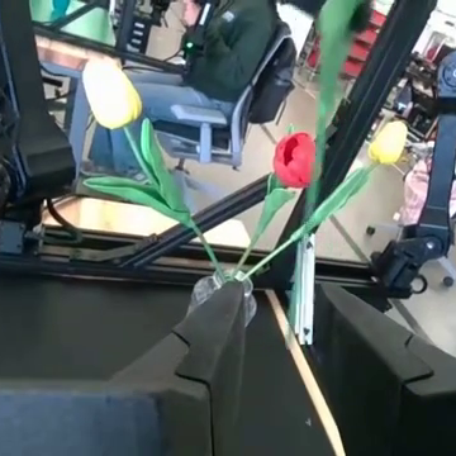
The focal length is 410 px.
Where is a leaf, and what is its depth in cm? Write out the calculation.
Location: (152, 151)
Edges: (142, 129), (178, 210)
Span in pixels = √((178 − 142)² + (210 − 129)²) = 89 px
Actual span ≈ 7.2 cm
Distance from the camera = focal length × actual span / span in pixels = 410 × 7.2 / 89 = 33.2 cm
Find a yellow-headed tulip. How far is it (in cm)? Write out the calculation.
Location: (113, 96)
Edges: (97, 58), (124, 124)
Span in pixels = √((124 − 97)² + (124 − 58)²) = 71 px
Actual span ≈ 4.7 cm
Distance from the camera = focal length × actual span / span in pixels = 410 × 4.7 / 71 = 27.1 cm
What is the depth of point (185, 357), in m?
0.065
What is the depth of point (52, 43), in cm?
131.0
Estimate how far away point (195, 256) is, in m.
0.609
